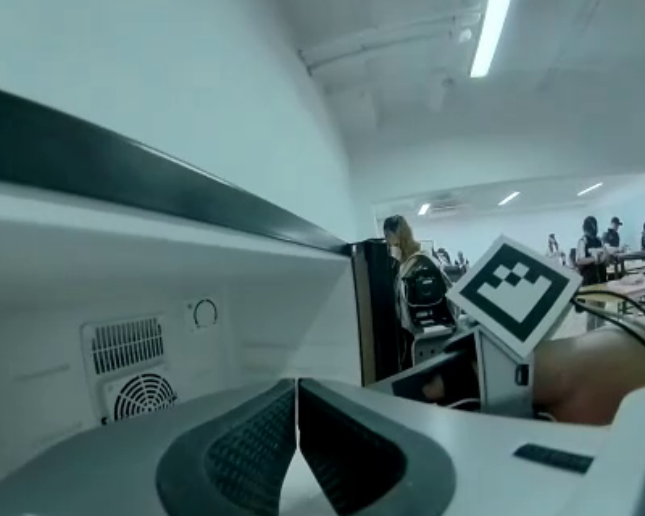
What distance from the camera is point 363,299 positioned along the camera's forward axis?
33.6 centimetres

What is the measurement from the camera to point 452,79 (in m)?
2.09

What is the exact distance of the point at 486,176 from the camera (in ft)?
8.65

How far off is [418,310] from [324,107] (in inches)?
71.94

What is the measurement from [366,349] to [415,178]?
9.703 ft

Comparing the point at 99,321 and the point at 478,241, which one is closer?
the point at 99,321

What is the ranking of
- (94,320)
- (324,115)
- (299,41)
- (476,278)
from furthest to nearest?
(324,115)
(299,41)
(94,320)
(476,278)

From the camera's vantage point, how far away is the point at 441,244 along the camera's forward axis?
4.52 m

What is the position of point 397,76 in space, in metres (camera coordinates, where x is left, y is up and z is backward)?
(-0.761, 1.763, -2.057)

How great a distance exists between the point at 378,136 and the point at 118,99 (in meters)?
3.13

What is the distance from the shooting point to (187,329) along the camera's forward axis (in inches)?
11.31

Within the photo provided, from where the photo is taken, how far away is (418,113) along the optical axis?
2775mm

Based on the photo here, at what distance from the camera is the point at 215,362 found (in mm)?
322

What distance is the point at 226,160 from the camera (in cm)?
56.9

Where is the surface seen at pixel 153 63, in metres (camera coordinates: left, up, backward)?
(0.318, 0.389, -0.339)

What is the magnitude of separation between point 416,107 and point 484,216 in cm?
270.1

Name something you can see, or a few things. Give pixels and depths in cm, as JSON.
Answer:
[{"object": "round fan", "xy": [137, 394], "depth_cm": 19.5}, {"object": "vent grille", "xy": [124, 345], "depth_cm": 20.0}, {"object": "small round knob", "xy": [203, 313], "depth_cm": 31.8}]

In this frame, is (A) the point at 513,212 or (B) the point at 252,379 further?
(A) the point at 513,212
